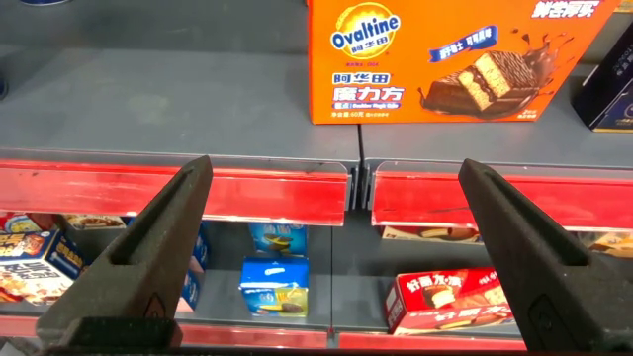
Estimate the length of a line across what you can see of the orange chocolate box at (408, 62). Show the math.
True size ≈ 19.1 cm
Edge pixels: (309, 62), (577, 62)
Apparent size = 577 - 309 = 268 px
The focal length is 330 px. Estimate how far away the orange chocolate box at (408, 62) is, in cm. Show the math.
Depth = focal length * true size / apparent size = 330 * 19.1 / 268 = 23.5 cm
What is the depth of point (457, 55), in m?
0.226
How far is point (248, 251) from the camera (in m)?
0.612
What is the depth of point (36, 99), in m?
0.274
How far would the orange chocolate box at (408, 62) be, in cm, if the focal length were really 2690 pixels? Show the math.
Depth = focal length * true size / apparent size = 2690 * 19.1 / 268 = 191.7 cm
